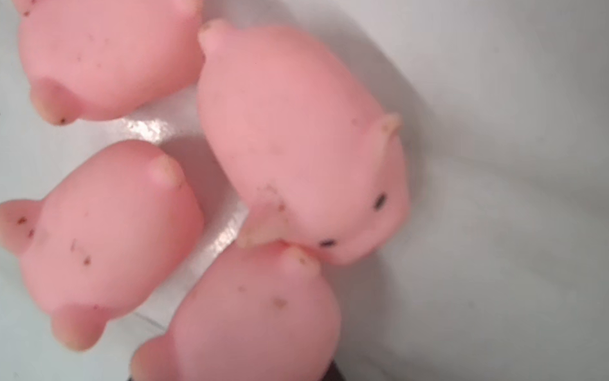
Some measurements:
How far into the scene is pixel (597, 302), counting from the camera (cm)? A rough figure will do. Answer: 10 centimetres
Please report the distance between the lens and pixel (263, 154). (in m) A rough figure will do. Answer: 0.07 metres
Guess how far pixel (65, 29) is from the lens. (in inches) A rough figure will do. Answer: 3 inches
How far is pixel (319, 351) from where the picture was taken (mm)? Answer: 81 millimetres
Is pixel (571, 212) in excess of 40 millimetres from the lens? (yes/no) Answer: yes
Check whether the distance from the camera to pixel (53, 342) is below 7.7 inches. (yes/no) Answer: yes
